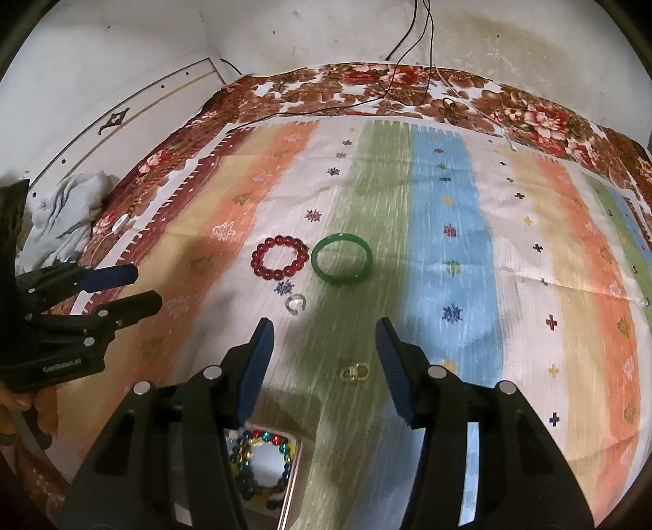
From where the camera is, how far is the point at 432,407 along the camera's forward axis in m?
0.064

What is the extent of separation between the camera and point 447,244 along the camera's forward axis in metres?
0.289

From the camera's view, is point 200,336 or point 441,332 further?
point 200,336

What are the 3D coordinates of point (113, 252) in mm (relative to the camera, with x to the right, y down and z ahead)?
(-423, -22, 363)

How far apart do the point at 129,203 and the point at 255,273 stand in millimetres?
462

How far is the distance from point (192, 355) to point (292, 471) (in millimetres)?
161

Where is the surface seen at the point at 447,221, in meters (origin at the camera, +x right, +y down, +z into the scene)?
(0.166, -0.057, 0.311)

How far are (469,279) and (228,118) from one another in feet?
2.643

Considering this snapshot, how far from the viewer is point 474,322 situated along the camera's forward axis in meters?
0.225

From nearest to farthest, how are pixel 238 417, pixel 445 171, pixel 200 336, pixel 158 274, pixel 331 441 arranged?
pixel 238 417
pixel 331 441
pixel 200 336
pixel 158 274
pixel 445 171

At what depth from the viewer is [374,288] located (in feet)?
0.882

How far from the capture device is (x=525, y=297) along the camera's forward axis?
22.6cm

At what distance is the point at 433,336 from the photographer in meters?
0.225

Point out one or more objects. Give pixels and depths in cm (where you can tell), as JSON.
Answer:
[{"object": "gold ring", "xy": [355, 373]}, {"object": "striped cloth", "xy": [530, 253], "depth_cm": 25.9}, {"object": "red bead bracelet", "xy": [280, 257]}, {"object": "clear ring", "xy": [294, 304]}]

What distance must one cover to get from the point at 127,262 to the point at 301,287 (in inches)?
13.27

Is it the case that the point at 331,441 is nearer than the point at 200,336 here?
Yes

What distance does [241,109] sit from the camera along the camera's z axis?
701mm

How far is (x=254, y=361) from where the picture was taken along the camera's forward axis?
0.292 feet
